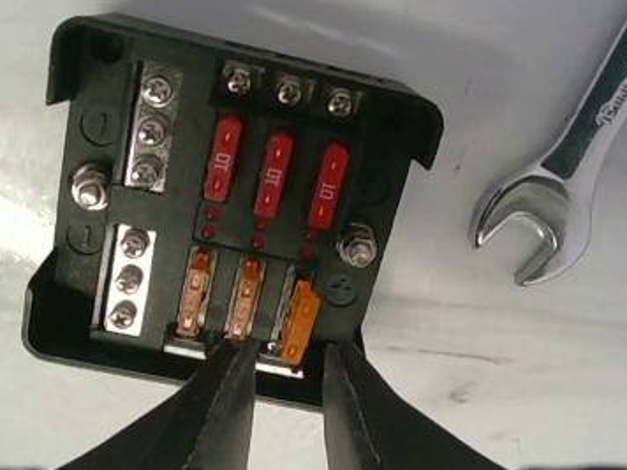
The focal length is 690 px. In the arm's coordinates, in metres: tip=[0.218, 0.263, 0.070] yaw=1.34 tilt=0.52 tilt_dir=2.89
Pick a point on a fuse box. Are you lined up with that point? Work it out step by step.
Fuse box: pixel (235, 175)
Where the gripper would land: (277, 302)
Gap right in the image ≈ -0.010 m
Gap up in the image ≈ 0.034 m
Image right, in the arm's axes = (cos(yaw), sin(yaw)) = (cos(1.34), sin(1.34)) = (0.229, 0.973)
Image up, in the arm's axes = (-sin(yaw), cos(yaw)) = (-0.973, 0.229)
Move = gap right × image right + gap up × image up = -0.010 × (0.229, 0.973) + 0.034 × (-0.973, 0.229) = (-0.035, -0.002) m
New position = tip + move = (0.218, 0.263) + (-0.035, -0.002) = (0.183, 0.261) m
Length of the move = √((-0.035)² + (-0.002)²) = 0.035 m
Lined up (within 0.02 m)? 0.035 ≥ 0.02, so no
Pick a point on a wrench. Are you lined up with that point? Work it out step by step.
Wrench: pixel (548, 196)
Where the gripper would land: (277, 302)
Gap right in the image ≈ 0.074 m
Gap up in the image ≈ 0.022 m
Image right, in the arm's axes = (cos(yaw), sin(yaw)) = (cos(1.34), sin(1.34)) = (0.229, 0.973)
Image up, in the arm's axes = (-sin(yaw), cos(yaw)) = (-0.973, 0.229)
Move = gap right × image right + gap up × image up = 0.074 × (0.229, 0.973) + 0.022 × (-0.973, 0.229) = (-0.004, 0.077) m
New position = tip + move = (0.218, 0.263) + (-0.004, 0.077) = (0.214, 0.340) m
Length of the move = √((-0.004)² + 0.077²) = 0.077 m
Lined up (within 0.02 m)? 0.077 ≥ 0.02, so no
